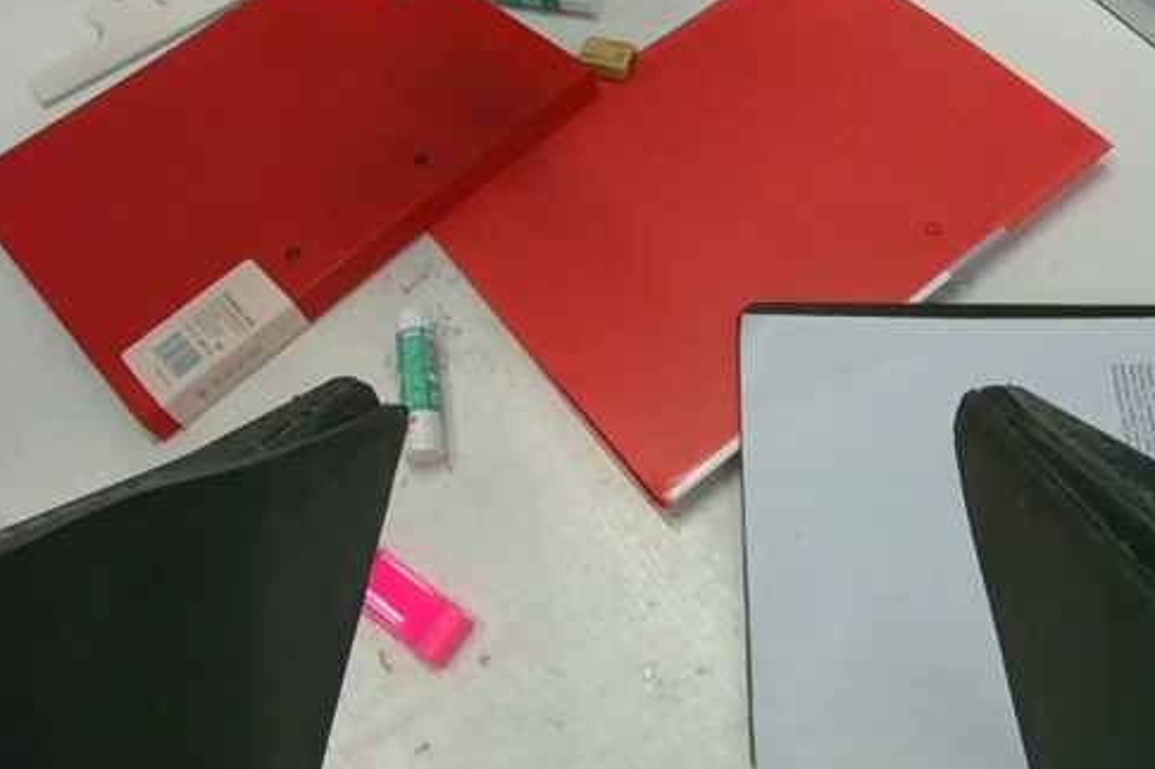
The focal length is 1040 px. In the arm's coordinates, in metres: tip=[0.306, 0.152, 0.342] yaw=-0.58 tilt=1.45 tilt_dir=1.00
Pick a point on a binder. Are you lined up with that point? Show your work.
Binder: at (879, 684)
Going straight down, the gripper lands at: (723, 757)
Error right in the image ≈ 0.068 m
Error up in the image ≈ 0.028 m
Image right, in the arm's axes = (cos(yaw), sin(yaw)) = (cos(-0.58), sin(-0.58)) = (0.836, -0.548)
Image up, in the arm's axes = (-sin(yaw), cos(yaw)) = (0.548, 0.836)
Move = error right × image right + error up × image up = 0.068 × (0.836, -0.548) + 0.028 × (0.548, 0.836) = (0.072, -0.014) m
Goal = tip + move = (0.306, 0.152) + (0.072, -0.014) = (0.378, 0.138) m
Length of the move = √(0.072² + (-0.014)²) = 0.073 m
Lined up (within 0.02 m)? 0.073 ≥ 0.02, so no
